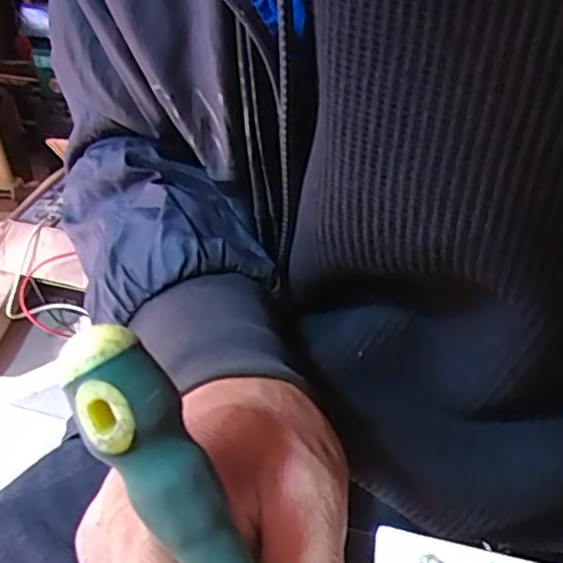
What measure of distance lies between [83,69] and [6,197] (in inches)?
46.09

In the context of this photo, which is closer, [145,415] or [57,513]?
[145,415]

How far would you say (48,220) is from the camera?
1.15 meters

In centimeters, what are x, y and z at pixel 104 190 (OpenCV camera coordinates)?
(-9.4, -4.8, 34.6)

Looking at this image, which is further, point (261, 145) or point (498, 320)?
point (261, 145)

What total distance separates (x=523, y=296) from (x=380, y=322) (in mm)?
67

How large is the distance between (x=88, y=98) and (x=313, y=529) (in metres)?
0.25

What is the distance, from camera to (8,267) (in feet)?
3.54

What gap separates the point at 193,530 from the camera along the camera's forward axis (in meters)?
0.15

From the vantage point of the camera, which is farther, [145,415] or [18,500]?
[18,500]

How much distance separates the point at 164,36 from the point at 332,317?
14.2 cm

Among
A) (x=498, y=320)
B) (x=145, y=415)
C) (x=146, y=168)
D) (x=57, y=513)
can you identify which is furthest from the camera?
(x=57, y=513)

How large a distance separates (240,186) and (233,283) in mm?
43

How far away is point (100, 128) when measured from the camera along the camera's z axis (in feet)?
1.20

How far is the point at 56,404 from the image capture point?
43.47 inches

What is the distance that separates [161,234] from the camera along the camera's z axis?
0.949 feet

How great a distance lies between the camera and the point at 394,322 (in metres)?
0.28

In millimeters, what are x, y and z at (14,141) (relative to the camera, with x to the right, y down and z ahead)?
(-607, -317, 1466)

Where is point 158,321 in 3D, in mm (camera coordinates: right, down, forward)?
(-52, 17, 278)

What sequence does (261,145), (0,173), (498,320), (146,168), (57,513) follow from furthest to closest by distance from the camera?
(0,173)
(57,513)
(146,168)
(261,145)
(498,320)

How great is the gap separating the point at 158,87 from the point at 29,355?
101.3 cm

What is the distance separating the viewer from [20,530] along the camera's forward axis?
0.46 metres

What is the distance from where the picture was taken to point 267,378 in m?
0.24
